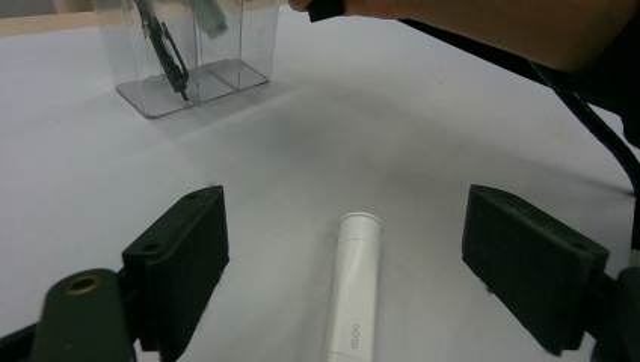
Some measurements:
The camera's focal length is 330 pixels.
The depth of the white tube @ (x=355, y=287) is 6.1in.
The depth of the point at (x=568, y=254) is 2.6in.
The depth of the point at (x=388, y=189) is 9.6in.
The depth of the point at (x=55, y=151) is 8.1in.
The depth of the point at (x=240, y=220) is 7.7in.
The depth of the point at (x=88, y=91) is 10.2in.
